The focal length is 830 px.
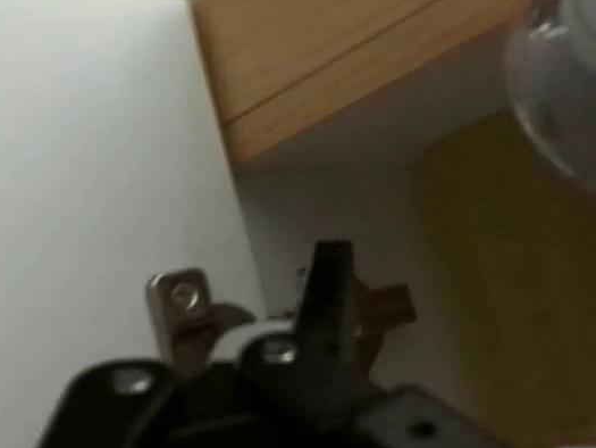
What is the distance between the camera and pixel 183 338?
0.943 feet

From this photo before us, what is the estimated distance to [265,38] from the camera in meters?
0.306

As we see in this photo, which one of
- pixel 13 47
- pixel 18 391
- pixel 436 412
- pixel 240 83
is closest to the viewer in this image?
pixel 436 412

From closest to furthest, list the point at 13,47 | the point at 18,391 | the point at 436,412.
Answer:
the point at 436,412 < the point at 18,391 < the point at 13,47

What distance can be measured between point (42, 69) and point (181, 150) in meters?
0.053

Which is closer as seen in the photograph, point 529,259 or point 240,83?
point 240,83

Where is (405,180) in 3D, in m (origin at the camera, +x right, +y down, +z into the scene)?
(0.051, -0.021, 0.390)

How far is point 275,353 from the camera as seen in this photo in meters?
0.117

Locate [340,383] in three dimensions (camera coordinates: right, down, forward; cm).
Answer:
(0.6, 2.1, 11.0)

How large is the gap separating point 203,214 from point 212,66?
59 millimetres

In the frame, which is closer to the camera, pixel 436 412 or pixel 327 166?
pixel 436 412

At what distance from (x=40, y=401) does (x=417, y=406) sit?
188 millimetres

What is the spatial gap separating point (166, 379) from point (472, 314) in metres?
0.293

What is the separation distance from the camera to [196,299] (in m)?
0.295

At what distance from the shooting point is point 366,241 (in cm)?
36.3

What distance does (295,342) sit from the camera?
0.395 feet

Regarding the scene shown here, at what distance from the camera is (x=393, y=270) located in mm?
372

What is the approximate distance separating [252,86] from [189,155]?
1.34 inches

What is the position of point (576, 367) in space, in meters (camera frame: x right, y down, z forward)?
(0.127, 0.066, 0.370)

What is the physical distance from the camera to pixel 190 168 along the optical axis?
0.312m

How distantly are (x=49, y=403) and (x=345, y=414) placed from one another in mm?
183

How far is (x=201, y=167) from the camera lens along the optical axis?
314mm

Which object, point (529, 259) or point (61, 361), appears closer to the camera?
point (61, 361)
